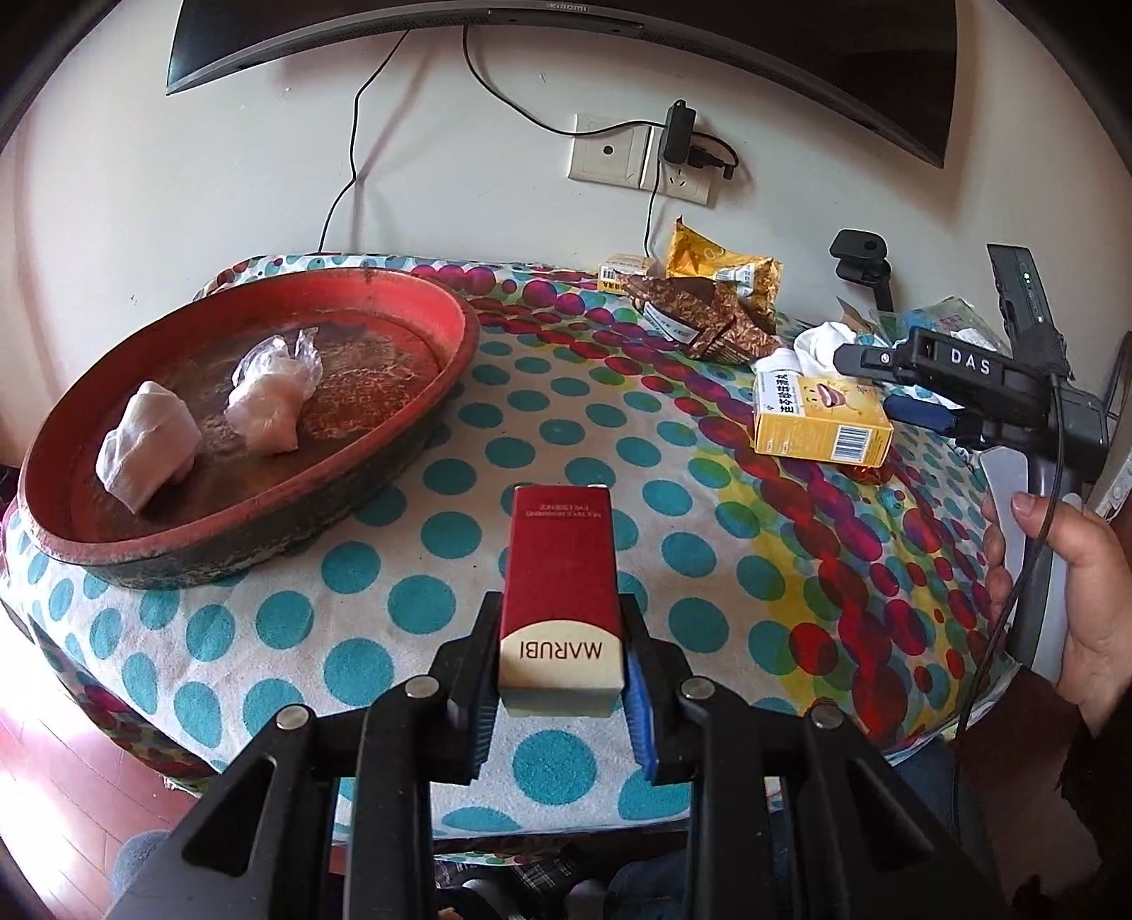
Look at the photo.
width of the red MARUBI box in scene: 3 centimetres
estimated depth of the red round tray: 31 centimetres
farther object (the gold bag | the black clamp mount): the black clamp mount
the red MARUBI box camera range: 10 centimetres
depth of the wall socket: 38 centimetres
